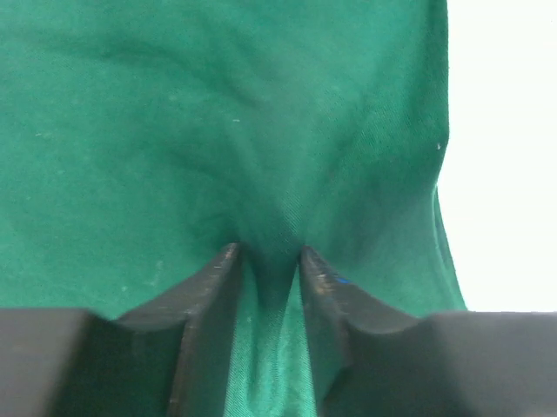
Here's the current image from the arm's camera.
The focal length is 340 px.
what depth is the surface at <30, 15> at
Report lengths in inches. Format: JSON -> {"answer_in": 4.8}
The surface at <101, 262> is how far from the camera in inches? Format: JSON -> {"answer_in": 5.5}
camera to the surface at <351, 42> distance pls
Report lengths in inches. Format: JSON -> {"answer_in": 4.9}
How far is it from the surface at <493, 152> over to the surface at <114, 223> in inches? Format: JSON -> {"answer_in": 6.2}
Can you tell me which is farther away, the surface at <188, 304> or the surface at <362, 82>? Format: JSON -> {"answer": "surface at <362, 82>"}
